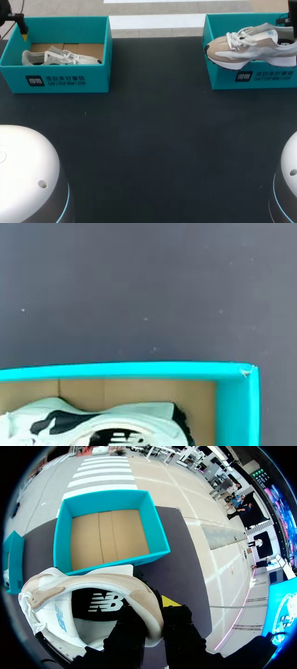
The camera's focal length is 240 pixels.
Prompt: What's the straight distance from the spot at pixel (x=100, y=276) over to the spot at pixel (x=60, y=321)? Answer in centimetres. Roughly is fine.
Response: 8 centimeters.

Prompt: what is distance of the spot at pixel (x=170, y=321) to the camera
Answer in centimetres. Roughly is fine.
Response: 31 centimeters.

Prompt: What's the z-distance of the spot at pixel (x=33, y=333) from the camera? Answer in centimetres. Roughly is fine.
Response: 33 centimeters.

Prompt: What depth would a depth sensor at the camera report for the spot at pixel (x=110, y=373)? Answer in centimetres. Roughly is fine.
Response: 17 centimeters.

Prompt: what depth is the spot at pixel (x=100, y=276) at
Answer in centimetres. Roughly is fine.
Response: 33 centimeters.

